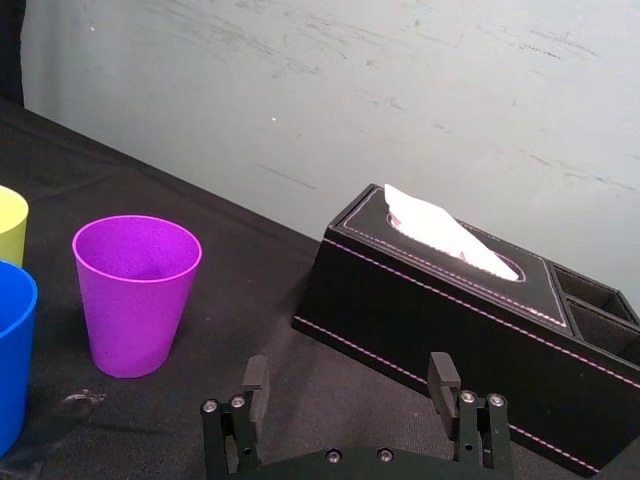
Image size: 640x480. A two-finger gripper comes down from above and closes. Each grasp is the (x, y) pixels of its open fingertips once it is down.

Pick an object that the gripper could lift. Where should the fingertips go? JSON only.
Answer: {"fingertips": [[49, 285], [212, 290]]}

